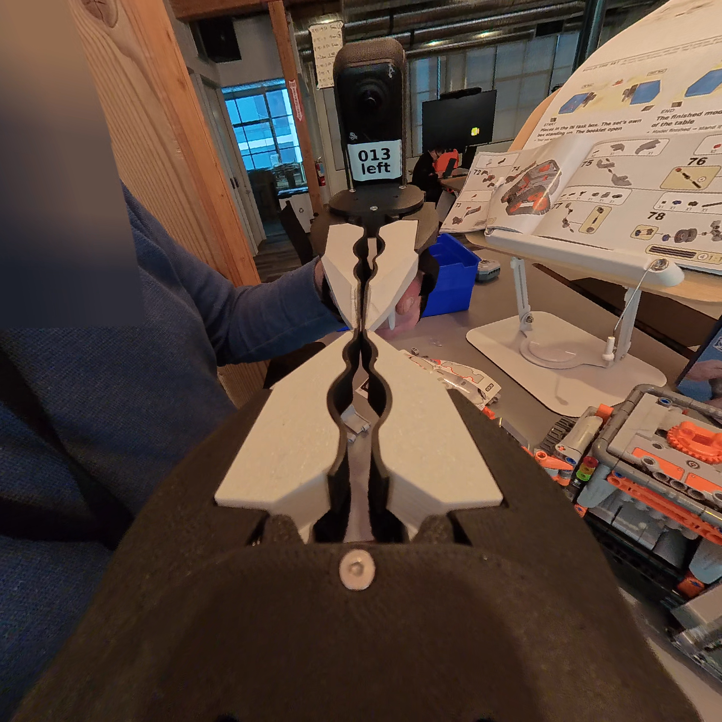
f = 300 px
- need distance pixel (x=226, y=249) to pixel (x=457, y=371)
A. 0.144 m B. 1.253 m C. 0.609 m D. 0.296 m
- C
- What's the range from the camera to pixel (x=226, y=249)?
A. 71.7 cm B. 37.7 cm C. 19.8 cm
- A
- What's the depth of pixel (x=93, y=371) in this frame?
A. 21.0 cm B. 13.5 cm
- A
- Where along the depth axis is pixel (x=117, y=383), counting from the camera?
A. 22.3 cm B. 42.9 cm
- A
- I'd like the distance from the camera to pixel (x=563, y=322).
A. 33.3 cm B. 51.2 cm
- B
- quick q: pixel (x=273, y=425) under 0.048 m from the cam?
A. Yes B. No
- B
